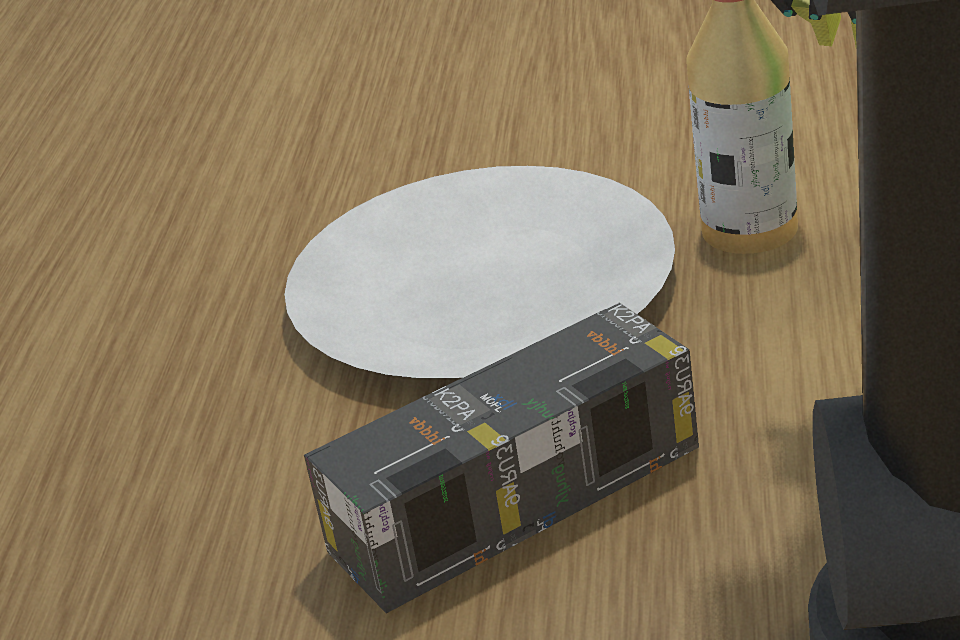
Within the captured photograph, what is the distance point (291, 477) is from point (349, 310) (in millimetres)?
165

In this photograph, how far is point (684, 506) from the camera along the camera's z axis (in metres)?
1.050

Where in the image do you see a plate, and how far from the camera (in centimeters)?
(475, 268), 128.3 centimeters

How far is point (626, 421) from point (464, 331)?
0.654 ft

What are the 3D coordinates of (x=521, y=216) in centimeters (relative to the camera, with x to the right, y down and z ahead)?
(2.9, -7.2, 132.7)

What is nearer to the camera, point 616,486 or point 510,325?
point 616,486

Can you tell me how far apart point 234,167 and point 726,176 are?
16.62 inches

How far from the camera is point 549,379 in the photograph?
3.436 feet

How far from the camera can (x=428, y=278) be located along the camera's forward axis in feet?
4.202

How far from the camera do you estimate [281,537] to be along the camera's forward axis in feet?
3.536

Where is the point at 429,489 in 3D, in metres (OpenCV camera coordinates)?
(-0.026, 0.089, 0.991)

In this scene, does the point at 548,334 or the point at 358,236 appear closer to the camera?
the point at 548,334

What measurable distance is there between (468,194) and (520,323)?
162mm

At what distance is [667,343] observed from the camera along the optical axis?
1.060 m

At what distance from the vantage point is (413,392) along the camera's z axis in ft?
3.867

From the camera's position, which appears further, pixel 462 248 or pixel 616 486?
pixel 462 248

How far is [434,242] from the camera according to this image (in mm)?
1319

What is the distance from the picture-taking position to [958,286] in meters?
0.744
